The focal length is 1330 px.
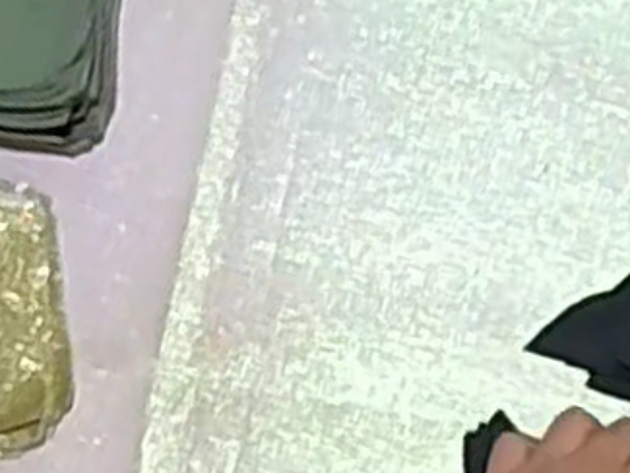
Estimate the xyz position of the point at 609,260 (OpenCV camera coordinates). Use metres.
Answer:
(0.138, 0.011, 0.618)

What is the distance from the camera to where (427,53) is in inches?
26.50

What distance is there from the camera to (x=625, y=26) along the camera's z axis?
666mm

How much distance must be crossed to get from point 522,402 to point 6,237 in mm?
253

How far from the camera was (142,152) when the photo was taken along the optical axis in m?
0.66

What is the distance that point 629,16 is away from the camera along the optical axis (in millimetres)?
668

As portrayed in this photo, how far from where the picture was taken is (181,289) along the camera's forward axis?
0.63 m

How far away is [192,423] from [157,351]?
39 mm

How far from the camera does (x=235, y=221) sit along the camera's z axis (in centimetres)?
63.9

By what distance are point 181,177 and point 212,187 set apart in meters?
0.02

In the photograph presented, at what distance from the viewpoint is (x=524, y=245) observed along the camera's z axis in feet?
2.05

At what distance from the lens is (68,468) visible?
595 mm

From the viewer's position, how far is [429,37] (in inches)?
26.65

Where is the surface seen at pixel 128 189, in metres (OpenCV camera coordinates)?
(-0.091, -0.023, 0.652)

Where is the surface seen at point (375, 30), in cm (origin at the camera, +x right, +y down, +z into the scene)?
(3.1, -10.5, 68.0)

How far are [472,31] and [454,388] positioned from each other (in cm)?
19.0

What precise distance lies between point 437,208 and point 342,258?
0.05 meters

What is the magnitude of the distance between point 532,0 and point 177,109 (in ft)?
0.62
